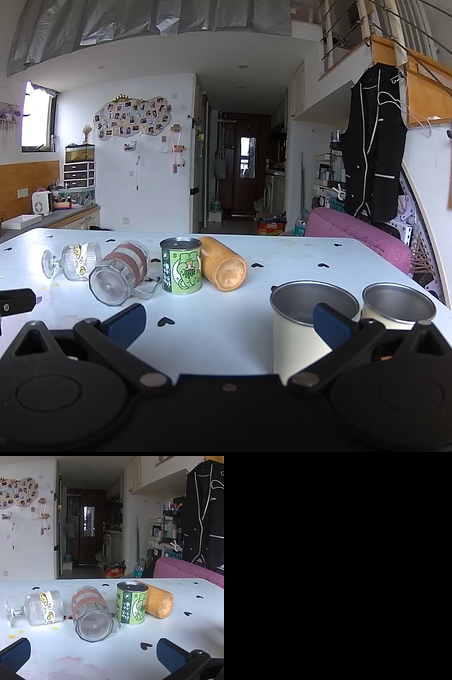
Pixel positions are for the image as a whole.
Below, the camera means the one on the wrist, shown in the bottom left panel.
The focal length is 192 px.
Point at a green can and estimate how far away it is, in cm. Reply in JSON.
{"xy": [132, 602], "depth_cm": 40.1}
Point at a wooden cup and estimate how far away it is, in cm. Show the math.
Location: (158, 602)
Edges: (148, 613), (157, 587)
Size in the image = √((157 − 148)² + (613 − 587)²) = 28 px
Real size ≈ 6.5 cm
Depth = focal length × real size ÷ size in the image = 192 × 6.5 ÷ 28 = 44.6 cm
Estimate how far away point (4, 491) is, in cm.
212.5
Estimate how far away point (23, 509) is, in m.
2.256
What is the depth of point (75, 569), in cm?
409.4
